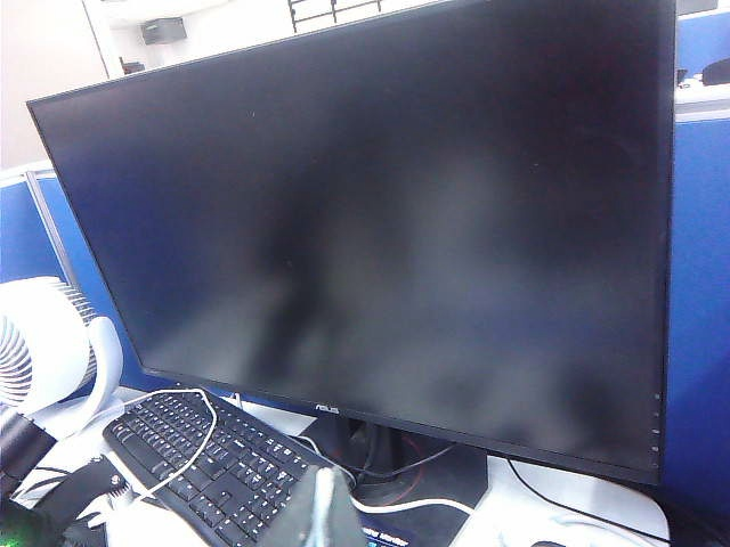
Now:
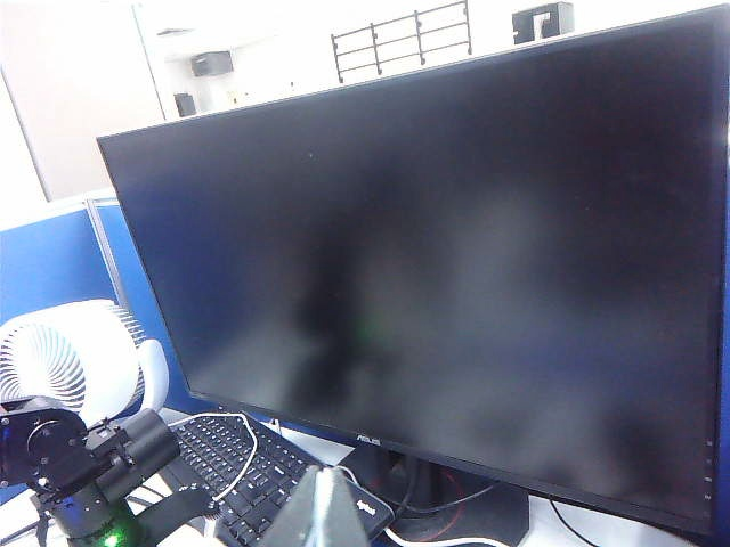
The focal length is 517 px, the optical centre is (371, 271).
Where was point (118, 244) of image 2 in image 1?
[61, 218]
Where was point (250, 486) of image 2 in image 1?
[209, 460]
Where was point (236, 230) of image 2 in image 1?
[185, 199]
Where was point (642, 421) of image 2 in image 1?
[594, 378]
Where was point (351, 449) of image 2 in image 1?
[313, 419]
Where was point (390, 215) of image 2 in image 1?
[344, 180]
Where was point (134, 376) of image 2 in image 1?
[84, 355]
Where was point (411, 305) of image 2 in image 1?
[367, 272]
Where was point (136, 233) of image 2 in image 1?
[78, 204]
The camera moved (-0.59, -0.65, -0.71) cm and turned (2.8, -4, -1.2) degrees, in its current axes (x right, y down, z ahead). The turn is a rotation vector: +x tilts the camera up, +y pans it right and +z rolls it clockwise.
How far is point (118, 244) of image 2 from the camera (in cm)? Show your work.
Match in image 1: (61, 218)
Lens distortion: small
With the camera's turn undone = (61, 218) rotated by (-2.8, 4, 1.2) degrees = (110, 239)
Shift in x = 110 − 118 = -8 px, too small to triangulate
Estimated depth ≈ 73.2 cm
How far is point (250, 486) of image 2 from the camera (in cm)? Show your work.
Match in image 1: (209, 460)
Lens distortion: small
With the camera's turn undone = (209, 460) rotated by (-2.8, 4, 1.2) degrees = (241, 482)
Shift in x = 241 − 250 = -9 px, too small to triangulate
Estimated depth ≈ 58.7 cm
